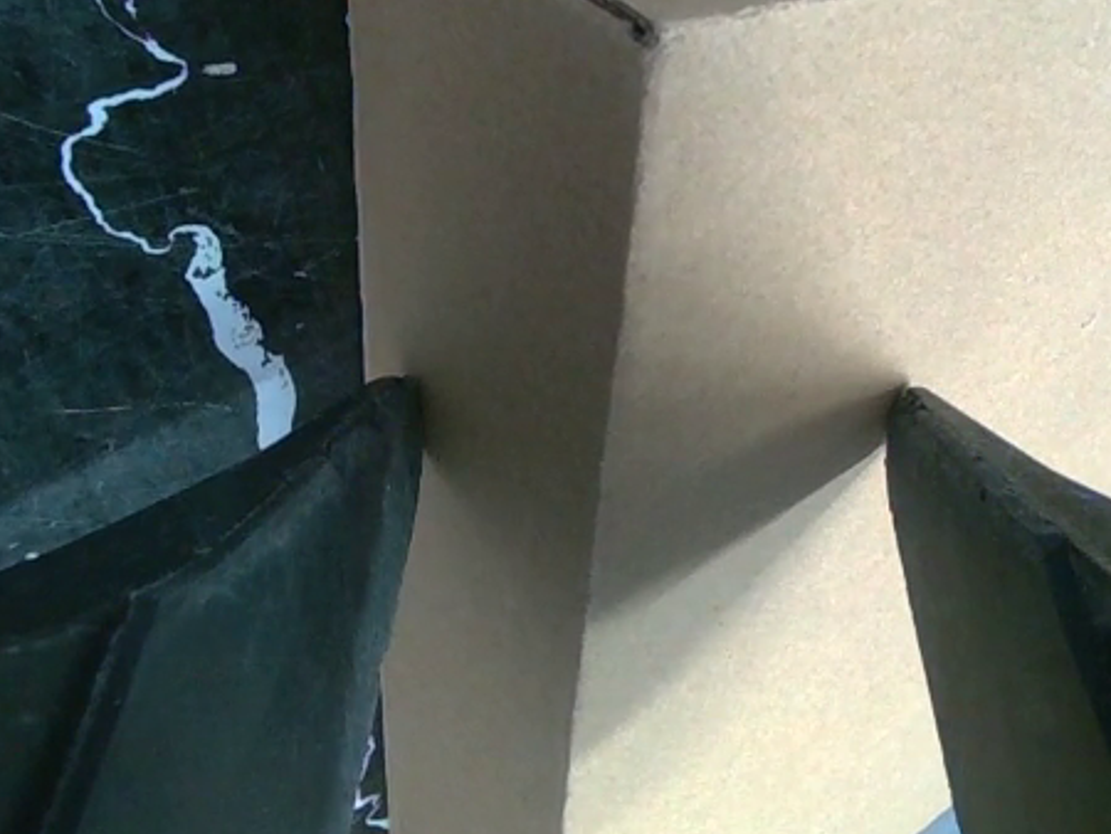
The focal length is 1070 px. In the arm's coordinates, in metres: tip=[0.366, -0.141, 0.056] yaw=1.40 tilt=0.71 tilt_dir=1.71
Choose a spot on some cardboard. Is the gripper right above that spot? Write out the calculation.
Cardboard: at (857, 72)
Spot straight below the gripper: (650, 401)
Error right in the image ≈ 0.006 m
Error up in the image ≈ 0.060 m
Image right, in the arm's axes = (cos(yaw), sin(yaw)) = (cos(1.40), sin(1.40)) = (0.170, 0.985)
Image up, in the arm's axes = (-sin(yaw), cos(yaw)) = (-0.985, 0.170)
Move = error right * image right + error up * image up = 0.006 * (0.170, 0.985) + 0.060 * (-0.985, 0.170) = (-0.058, 0.016) m
Goal = tip + move = (0.366, -0.141) + (-0.058, 0.016) = (0.308, -0.125) m
Length of the move = sqrt((-0.058)^2 + 0.016^2) = 0.060 m
Lined up (within 0.02 m)? 0.060 >= 0.02, so no
